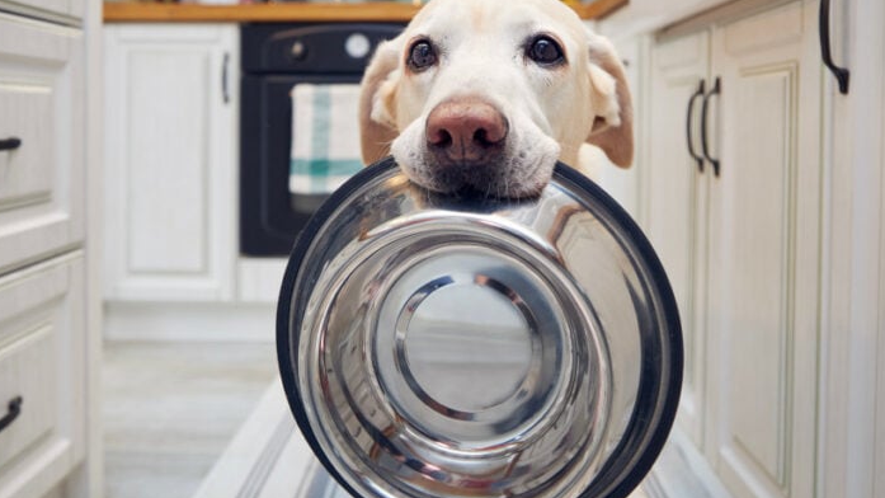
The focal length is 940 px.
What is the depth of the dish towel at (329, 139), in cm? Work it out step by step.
Opposite edges: (325, 84), (325, 194)
Actual size ≈ 34.5 cm
Size in the image = 194 - 84 = 110 px
Distance = focal length · actual size / size in the image = 940 · 34.5 / 110 = 294.8 cm
